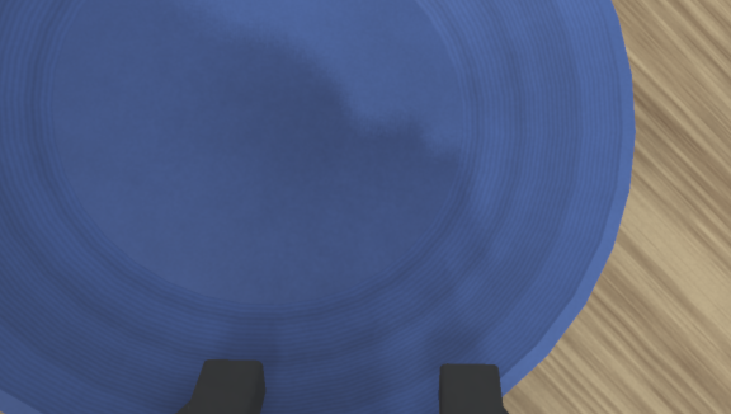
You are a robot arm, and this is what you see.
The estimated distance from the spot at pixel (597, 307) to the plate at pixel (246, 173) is 8.8 cm.
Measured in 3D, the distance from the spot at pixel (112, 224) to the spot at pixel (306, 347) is 4.8 cm.
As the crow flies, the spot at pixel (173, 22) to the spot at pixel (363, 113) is 4.7 cm.
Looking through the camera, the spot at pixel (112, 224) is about 16.7 cm away.
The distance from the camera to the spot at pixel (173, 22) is 18.1 cm.
